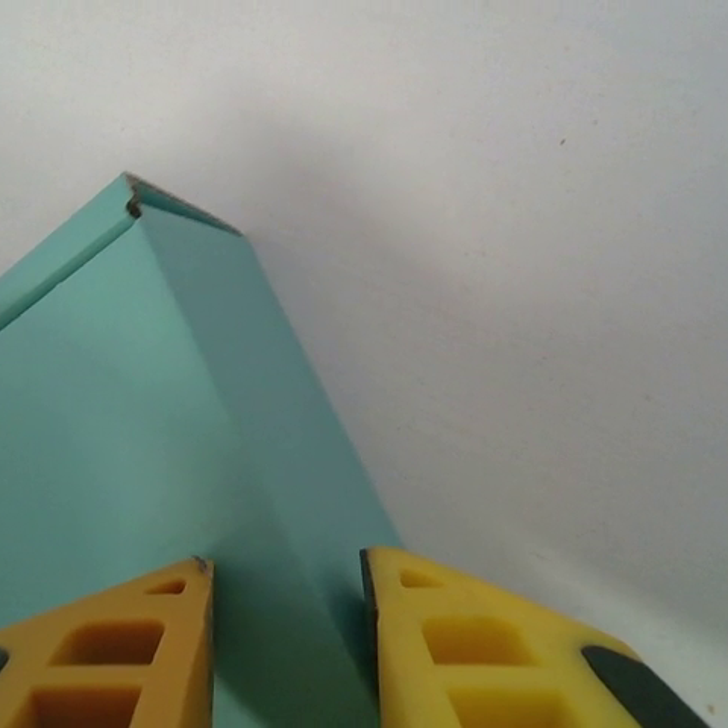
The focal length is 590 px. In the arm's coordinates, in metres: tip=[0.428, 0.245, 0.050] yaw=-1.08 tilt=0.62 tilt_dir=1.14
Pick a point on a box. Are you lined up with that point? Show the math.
Box: pixel (62, 455)
Where the gripper would land, going straight down: (299, 588)
Error right in the image ~ -0.041 m
Error up in the image ~ 0.021 m
Image right, in the arm's axes = (cos(yaw), sin(yaw)) = (cos(-1.08), sin(-1.08)) = (0.471, -0.882)
Image up, in the arm's axes = (-sin(yaw), cos(yaw)) = (0.882, 0.471)
Move = error right * image right + error up * image up = -0.041 * (0.471, -0.882) + 0.021 * (0.882, 0.471) = (-0.001, 0.046) m
New position = tip + move = (0.428, 0.245) + (-0.001, 0.046) = (0.427, 0.291) m
Length of the move = sqrt((-0.001)**2 + 0.046**2) = 0.046 m
Lined up (within 0.02 m)? 0.046 >= 0.02, so no
